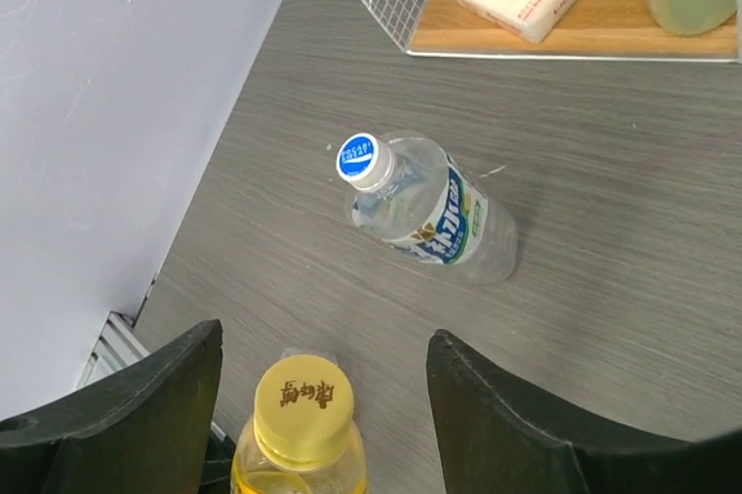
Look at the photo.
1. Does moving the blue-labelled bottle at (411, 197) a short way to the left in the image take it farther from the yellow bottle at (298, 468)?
No.
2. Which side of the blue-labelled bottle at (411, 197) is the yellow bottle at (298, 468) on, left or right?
Left.
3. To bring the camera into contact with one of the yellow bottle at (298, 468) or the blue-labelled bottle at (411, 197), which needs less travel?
The yellow bottle.
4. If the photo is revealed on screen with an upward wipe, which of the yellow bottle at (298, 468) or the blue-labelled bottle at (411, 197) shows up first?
The yellow bottle.
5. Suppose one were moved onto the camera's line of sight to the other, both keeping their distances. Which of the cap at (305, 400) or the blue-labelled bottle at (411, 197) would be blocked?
The blue-labelled bottle.
